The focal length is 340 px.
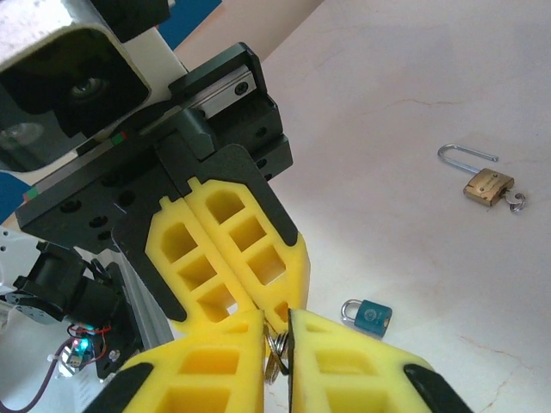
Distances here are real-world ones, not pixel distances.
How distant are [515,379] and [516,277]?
0.072m

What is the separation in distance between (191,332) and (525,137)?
0.343 m

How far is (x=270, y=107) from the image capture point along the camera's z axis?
0.474 ft

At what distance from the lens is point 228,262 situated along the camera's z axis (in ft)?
0.358

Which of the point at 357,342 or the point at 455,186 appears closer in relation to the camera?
the point at 357,342

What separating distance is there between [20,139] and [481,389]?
0.281m

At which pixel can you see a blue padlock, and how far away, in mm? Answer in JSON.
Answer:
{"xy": [369, 316], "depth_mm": 281}

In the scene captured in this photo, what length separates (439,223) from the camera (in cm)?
30.6

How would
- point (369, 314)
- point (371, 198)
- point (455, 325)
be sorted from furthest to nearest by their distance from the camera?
point (371, 198) → point (369, 314) → point (455, 325)

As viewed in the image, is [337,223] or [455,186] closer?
[455,186]

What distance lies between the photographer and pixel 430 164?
1.137 ft

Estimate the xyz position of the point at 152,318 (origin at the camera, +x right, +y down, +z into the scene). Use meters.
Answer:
(-0.159, 0.147, 0.442)

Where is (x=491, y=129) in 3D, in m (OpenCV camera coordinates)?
(0.215, -0.076, 0.331)

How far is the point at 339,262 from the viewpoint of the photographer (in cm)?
34.0

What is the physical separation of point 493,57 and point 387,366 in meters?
0.442

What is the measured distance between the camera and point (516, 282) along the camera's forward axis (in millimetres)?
246

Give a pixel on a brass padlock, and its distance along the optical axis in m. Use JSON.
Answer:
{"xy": [487, 185], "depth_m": 0.288}

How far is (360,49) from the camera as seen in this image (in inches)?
21.51

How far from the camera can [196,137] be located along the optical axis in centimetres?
11.4
